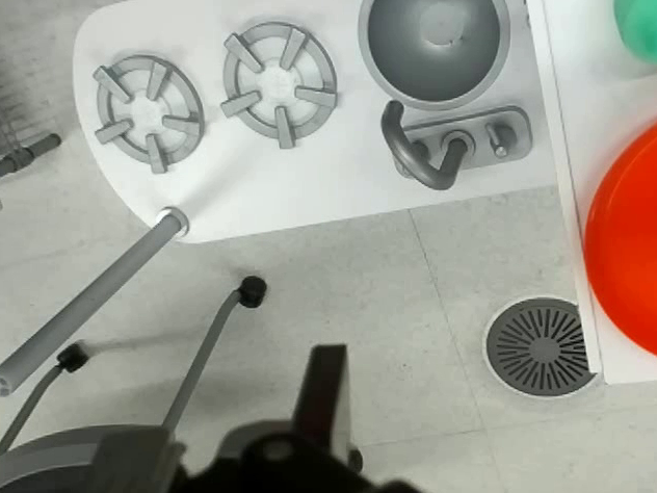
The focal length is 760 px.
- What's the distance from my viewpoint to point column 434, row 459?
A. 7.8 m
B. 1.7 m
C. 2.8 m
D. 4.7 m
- B.
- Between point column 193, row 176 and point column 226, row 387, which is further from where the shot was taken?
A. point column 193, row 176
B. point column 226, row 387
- B.
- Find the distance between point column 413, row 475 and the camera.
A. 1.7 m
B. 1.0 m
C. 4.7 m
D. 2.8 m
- A.
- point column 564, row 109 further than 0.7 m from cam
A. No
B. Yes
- A.
